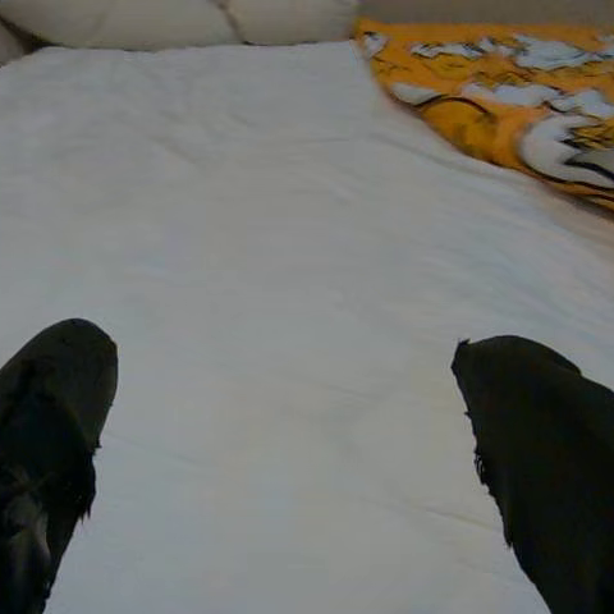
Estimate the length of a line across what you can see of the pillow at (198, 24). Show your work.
Actual span: about 66.6 cm
Opposite edges: (15, 24), (351, 24)
Span in pixels = 351 - 15 = 336 px
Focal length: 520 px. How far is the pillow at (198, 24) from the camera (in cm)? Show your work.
Distance = focal length * actual span / span in pixels = 520 * 66.6 / 336 = 103.1 cm
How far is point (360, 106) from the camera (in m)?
0.720
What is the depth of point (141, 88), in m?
0.821
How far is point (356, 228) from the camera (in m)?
0.465
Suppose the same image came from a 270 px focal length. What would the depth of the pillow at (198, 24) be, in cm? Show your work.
Distance = focal length * actual span / span in pixels = 270 * 66.6 / 336 = 53.5 cm
